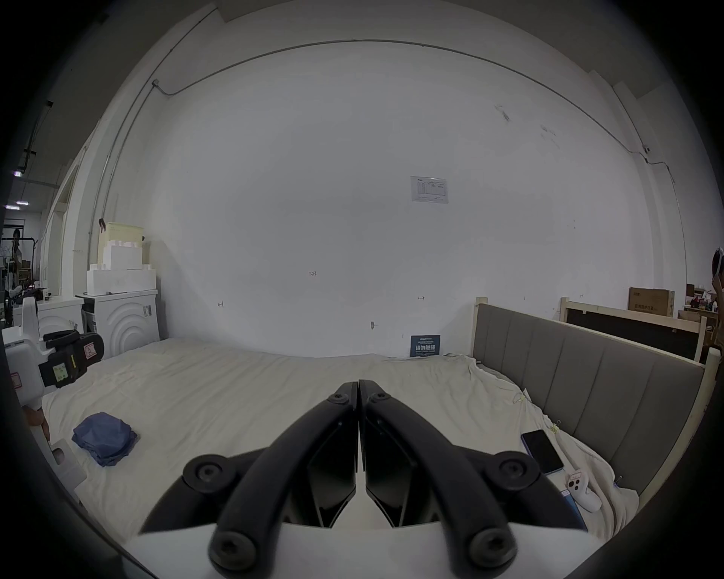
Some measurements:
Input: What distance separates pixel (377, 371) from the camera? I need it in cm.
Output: 94.5 centimeters.
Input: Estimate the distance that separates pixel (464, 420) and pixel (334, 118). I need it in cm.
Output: 170.3 centimeters.
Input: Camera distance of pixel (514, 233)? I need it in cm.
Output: 113.1 centimeters.
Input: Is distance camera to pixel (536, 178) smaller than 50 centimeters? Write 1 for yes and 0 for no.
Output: 0
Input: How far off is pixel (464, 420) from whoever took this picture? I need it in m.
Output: 0.528 meters.
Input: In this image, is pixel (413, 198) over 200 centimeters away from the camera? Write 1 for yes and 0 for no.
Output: 0
